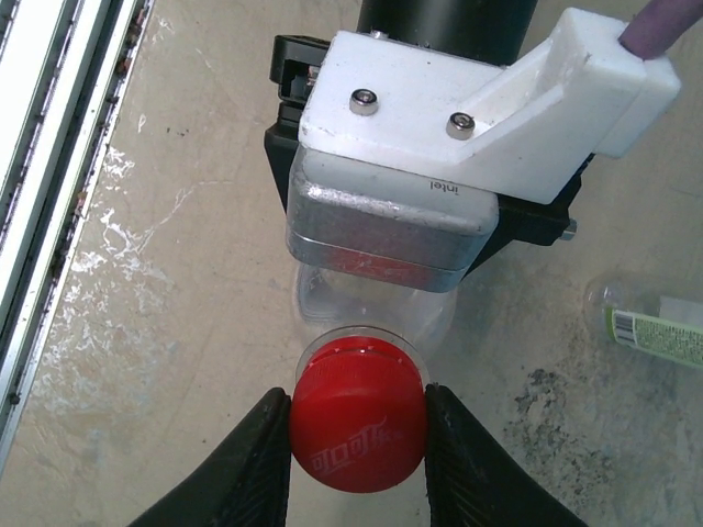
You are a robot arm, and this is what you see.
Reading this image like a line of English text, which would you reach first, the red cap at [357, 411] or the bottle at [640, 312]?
the red cap

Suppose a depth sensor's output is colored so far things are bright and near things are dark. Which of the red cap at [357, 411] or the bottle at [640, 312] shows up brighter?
the bottle

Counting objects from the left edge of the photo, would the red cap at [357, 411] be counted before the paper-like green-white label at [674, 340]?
yes

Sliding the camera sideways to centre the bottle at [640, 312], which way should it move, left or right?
right

